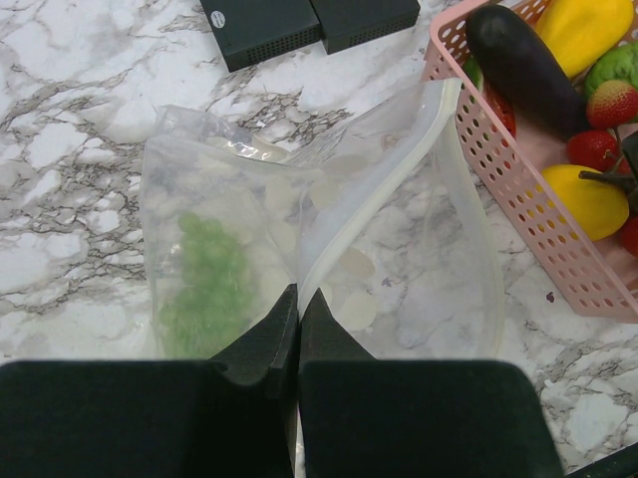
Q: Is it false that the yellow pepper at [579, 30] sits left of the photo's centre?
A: Yes.
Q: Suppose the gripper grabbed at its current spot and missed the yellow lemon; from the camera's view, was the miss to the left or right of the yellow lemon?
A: Left.
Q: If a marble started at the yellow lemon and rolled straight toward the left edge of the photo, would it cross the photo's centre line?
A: Yes.
